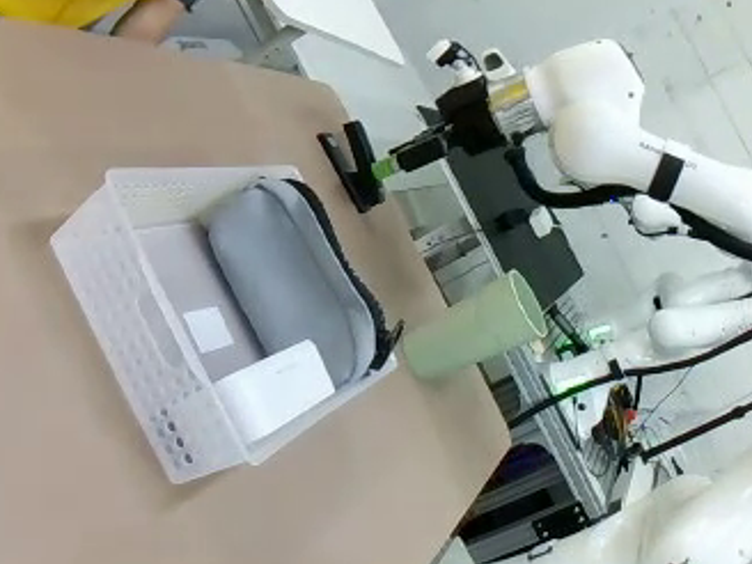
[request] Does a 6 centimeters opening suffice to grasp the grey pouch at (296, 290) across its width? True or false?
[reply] false
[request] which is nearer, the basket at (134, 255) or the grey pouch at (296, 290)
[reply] The basket is nearer.
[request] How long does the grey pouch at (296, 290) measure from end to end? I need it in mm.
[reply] around 184 millimeters
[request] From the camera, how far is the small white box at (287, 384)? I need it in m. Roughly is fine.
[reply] I'd say 0.59 meters.
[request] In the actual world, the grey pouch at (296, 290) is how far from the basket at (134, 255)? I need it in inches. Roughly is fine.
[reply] I'd say 8 inches.
